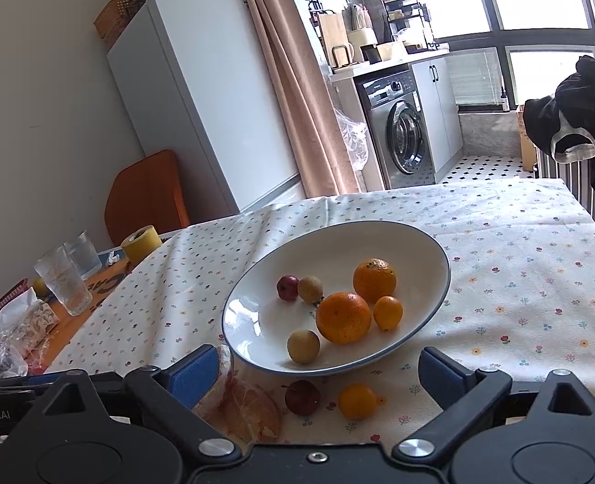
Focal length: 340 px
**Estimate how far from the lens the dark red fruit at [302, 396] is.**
8.9 inches

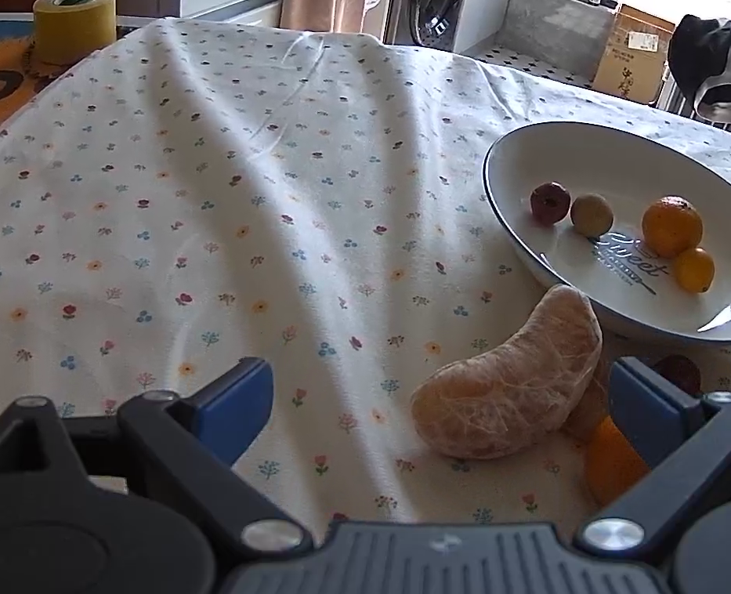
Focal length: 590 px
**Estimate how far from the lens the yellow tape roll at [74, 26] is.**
16.6 inches

